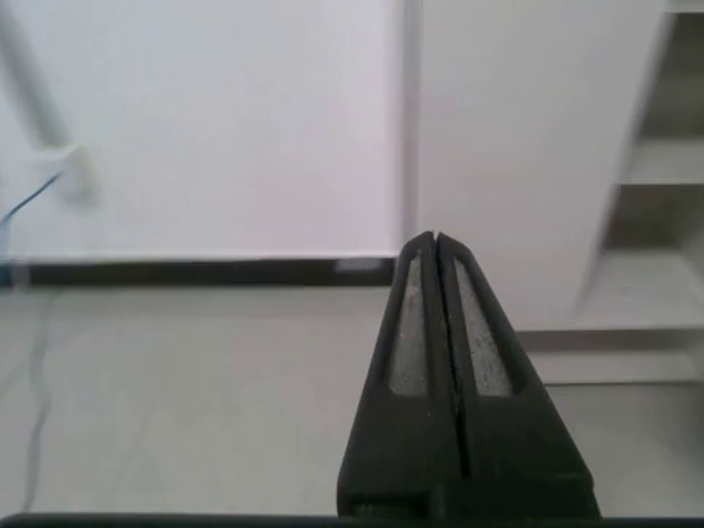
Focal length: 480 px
Prompt: how far away is the floor at column 192, row 396 from the camera in this shot
(A) 69.5 cm
(B) 44.4 cm
(C) 108.6 cm
Response: A

Prompt: how far away is pixel column 195, row 229 from the camera in this shot
(A) 78.7 cm
(B) 36.2 cm
(C) 16.7 cm
Response: A

Prompt: how far away is pixel column 216, row 65 from the camera in this shot
(A) 257.5 cm
(B) 64.6 cm
(C) 32.4 cm
(D) 129.0 cm
Response: B

Prompt: how far away is pixel column 387, row 263 from the camera in this shot
(A) 143.9 cm
(B) 44.7 cm
(C) 80.2 cm
(D) 258.2 cm
Response: C

Prompt: how far away is pixel column 77, row 455 from the camera in this shot
(A) 64.7 cm
(B) 13.5 cm
(C) 6.2 cm
(D) 29.5 cm
Response: A

Prompt: how far away is pixel column 377, row 166 from the camera in this shot
(A) 70.9 cm
(B) 40.4 cm
Response: A

Prompt: Which is farther from the spot the photo was taken from, pixel column 314, row 198 or pixel column 634, row 320?
(A) pixel column 634, row 320
(B) pixel column 314, row 198
Response: B

Prompt: If I drew a straight line from pixel column 387, row 263 to the floor at column 192, row 396, how long would it be?
(A) 35.7 cm
(B) 72.4 cm
(C) 147.1 cm
Response: A

